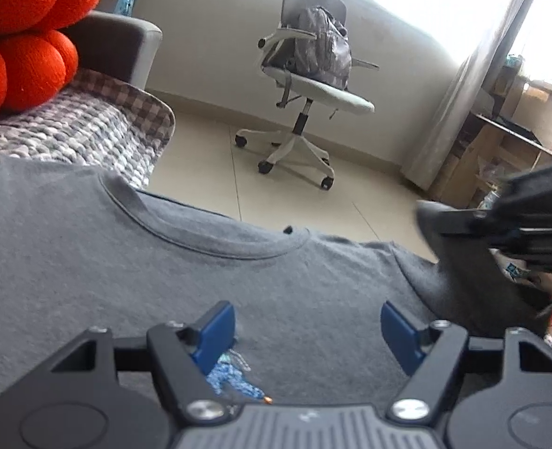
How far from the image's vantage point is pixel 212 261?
8.98 inches

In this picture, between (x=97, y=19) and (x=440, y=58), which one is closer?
(x=97, y=19)

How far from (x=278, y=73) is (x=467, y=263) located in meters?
1.459

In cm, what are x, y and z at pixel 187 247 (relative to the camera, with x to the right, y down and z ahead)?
(-5.9, 1.5, 22.8)

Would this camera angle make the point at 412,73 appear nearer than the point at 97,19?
No

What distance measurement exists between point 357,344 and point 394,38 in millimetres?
2335

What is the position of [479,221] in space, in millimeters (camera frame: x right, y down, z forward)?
(126, -2, 194)

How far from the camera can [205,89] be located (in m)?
1.996

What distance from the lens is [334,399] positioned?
6.42 inches

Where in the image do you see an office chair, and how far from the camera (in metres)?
(311, 81), 1.433 metres

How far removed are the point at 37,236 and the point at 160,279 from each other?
0.084m

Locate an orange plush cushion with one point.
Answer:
(5, 35)

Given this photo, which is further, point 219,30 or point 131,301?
point 219,30

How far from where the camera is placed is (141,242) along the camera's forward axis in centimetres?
21.3

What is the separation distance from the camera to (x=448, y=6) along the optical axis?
191.1 cm

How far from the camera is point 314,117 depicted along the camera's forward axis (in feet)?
7.182

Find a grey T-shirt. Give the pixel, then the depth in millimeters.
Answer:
(124,269), 189 millimeters

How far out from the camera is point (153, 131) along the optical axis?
1.910 ft

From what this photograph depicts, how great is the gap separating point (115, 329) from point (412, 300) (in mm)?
221

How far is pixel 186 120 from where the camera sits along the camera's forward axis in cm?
188.3
